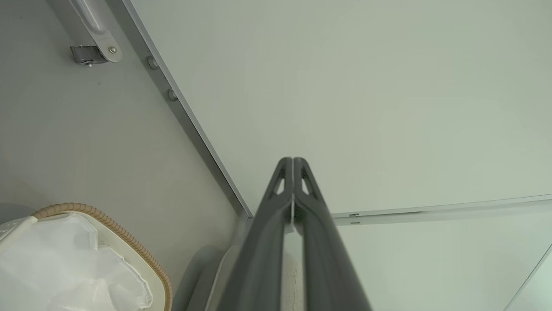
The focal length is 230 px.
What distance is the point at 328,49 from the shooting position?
1.692 ft

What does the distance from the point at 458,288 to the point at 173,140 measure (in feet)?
4.70

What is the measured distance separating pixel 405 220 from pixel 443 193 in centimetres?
16.9

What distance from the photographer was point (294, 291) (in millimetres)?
580

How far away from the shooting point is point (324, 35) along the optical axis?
1.639 ft

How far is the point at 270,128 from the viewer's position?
0.68m

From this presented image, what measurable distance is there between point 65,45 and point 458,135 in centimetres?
93.3

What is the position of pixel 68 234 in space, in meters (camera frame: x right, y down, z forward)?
(-0.304, 0.115, 0.339)

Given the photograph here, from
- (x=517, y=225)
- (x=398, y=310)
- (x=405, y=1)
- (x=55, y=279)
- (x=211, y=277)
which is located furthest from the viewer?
(x=398, y=310)

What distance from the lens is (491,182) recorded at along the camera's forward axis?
2.138ft

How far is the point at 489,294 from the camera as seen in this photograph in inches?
41.27

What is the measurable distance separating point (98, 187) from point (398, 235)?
96.4 centimetres

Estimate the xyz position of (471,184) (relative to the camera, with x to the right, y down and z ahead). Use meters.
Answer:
(0.606, 0.090, 0.674)

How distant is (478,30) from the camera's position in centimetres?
42.4

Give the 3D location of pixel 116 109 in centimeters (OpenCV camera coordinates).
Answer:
(-37.5, -10.9, 55.1)

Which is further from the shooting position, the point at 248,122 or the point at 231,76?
the point at 248,122

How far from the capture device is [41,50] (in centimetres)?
41.8

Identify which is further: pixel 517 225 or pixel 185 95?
pixel 517 225

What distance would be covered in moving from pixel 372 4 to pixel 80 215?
0.62 metres

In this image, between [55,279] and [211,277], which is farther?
[211,277]

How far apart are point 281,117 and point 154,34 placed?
1.228 ft

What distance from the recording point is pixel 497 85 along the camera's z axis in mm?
478

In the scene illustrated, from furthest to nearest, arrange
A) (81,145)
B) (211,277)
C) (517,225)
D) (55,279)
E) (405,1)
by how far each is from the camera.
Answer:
(517,225), (211,277), (81,145), (405,1), (55,279)
